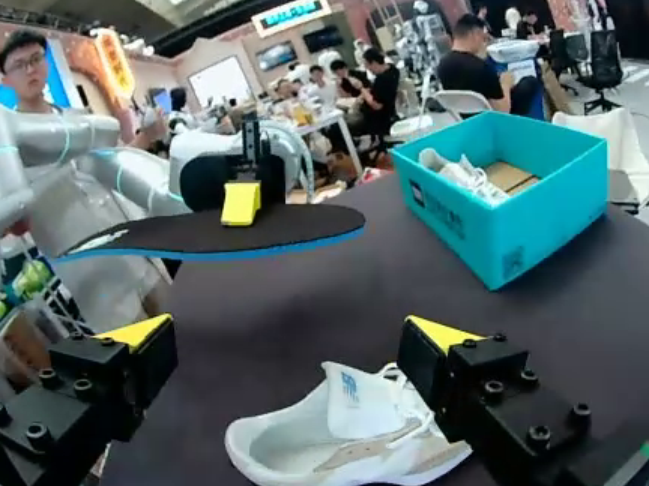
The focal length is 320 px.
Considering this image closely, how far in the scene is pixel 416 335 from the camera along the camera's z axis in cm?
10.3

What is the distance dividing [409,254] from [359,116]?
2.593m

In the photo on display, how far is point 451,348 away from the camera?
0.270 feet

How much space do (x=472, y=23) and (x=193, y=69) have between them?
6325mm

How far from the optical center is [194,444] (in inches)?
13.95

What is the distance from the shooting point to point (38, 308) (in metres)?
1.300

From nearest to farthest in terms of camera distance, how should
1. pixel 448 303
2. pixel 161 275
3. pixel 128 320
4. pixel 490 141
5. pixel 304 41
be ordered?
1. pixel 448 303
2. pixel 490 141
3. pixel 128 320
4. pixel 161 275
5. pixel 304 41

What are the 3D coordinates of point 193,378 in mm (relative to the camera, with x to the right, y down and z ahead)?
(-217, 240, 475)

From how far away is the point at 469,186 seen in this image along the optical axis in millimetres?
504

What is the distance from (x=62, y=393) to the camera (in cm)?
4.8

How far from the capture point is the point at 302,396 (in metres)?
0.395

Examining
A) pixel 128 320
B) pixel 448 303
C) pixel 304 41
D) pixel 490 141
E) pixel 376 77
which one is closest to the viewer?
pixel 448 303

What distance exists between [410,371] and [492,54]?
3.118 metres

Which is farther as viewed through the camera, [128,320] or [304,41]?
[304,41]

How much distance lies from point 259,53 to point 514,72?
17.108ft

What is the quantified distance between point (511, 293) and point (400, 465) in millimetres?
295

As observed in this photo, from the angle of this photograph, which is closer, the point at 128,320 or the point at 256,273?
the point at 256,273

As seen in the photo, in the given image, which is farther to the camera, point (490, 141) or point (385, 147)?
point (385, 147)

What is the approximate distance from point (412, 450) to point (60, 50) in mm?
1769

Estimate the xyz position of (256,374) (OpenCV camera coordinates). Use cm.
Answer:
(-10.0, 20.6, 45.3)

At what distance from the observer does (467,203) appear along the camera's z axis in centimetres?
40.9

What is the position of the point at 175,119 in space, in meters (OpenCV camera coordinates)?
(-1.444, -1.190, 2.657)

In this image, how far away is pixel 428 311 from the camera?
1.472 ft
